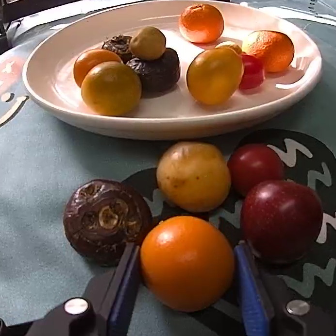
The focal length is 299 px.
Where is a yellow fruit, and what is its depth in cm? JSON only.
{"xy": [193, 175], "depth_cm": 13.8}
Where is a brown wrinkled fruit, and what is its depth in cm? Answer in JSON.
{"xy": [106, 218], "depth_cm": 13.2}
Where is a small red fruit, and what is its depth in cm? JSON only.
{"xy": [254, 167], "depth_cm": 14.8}
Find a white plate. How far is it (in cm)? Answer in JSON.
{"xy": [55, 75], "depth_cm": 23.7}
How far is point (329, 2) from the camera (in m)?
0.41
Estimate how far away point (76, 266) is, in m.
0.13
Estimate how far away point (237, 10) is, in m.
0.30
